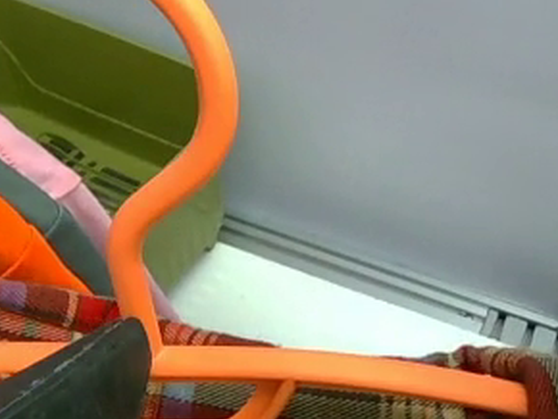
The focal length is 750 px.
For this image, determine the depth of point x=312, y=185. Roughly 77.0 centimetres from the viewpoint.
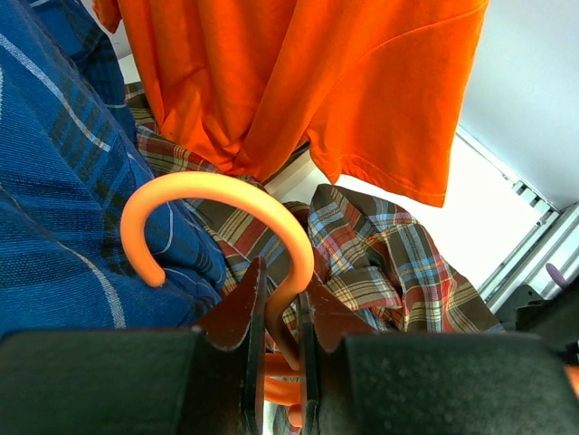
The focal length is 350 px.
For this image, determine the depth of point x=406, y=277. Roughly 42.4 centimetres from the viewpoint.
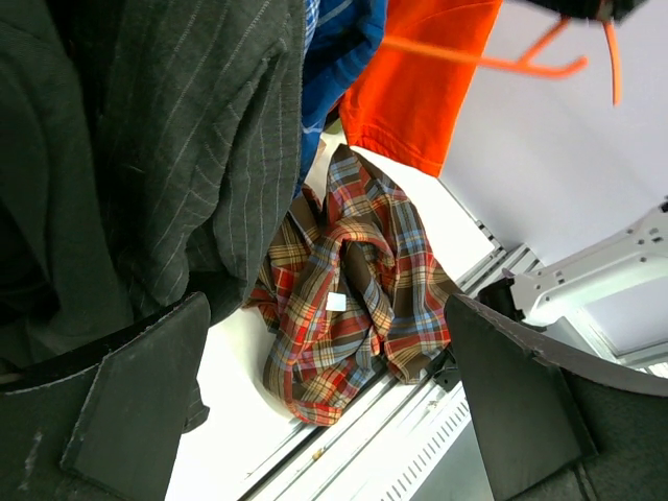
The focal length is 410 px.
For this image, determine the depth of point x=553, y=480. Roughly 8.2 centimetres from the viewpoint.
